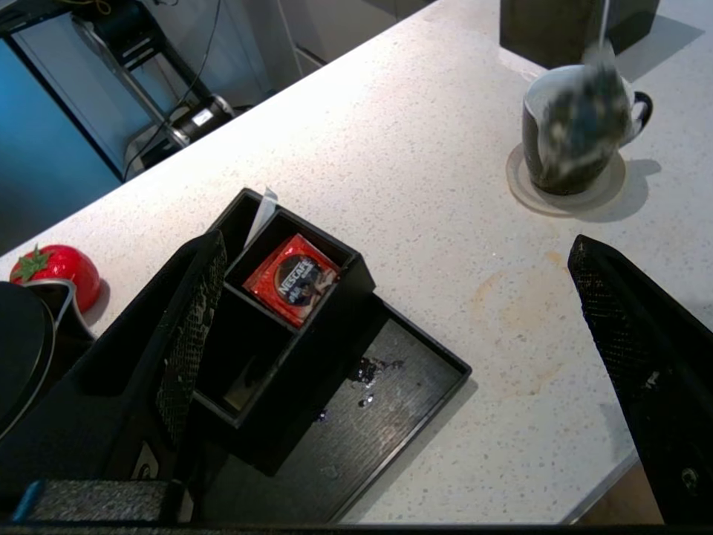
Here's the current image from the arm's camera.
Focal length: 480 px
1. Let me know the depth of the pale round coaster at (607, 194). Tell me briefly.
The camera is separated from the pale round coaster at (607, 194) by 46.4 centimetres.
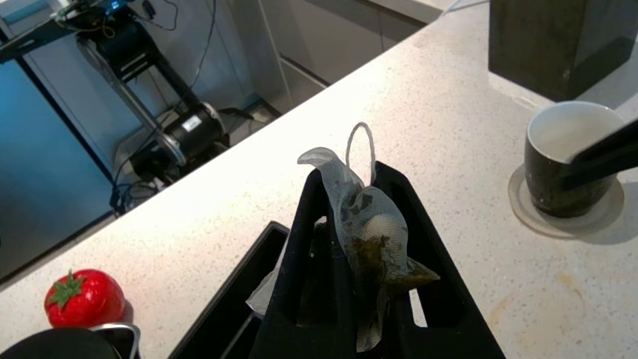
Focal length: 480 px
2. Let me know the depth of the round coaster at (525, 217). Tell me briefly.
The camera is separated from the round coaster at (525, 217) by 51.0 centimetres.
